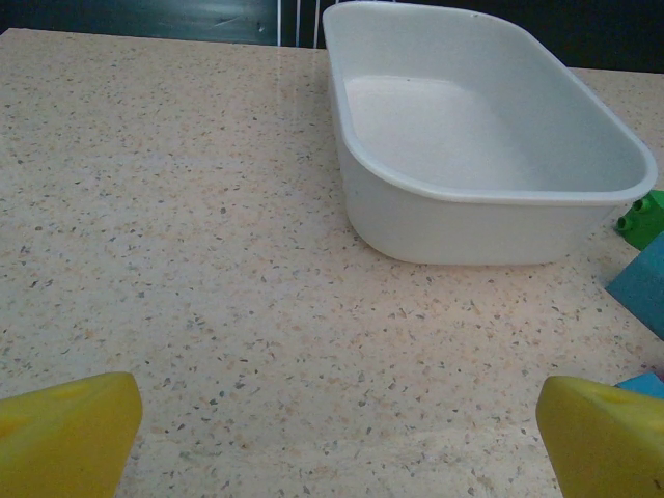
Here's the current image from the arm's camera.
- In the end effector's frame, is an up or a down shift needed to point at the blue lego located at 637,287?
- Down.
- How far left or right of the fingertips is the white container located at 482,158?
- 10.6 centimetres to the right.
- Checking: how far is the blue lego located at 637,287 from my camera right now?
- 21.5 centimetres.
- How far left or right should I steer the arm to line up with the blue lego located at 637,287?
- 16.1 centimetres to the right.
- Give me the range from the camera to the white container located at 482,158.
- 29.8 centimetres.
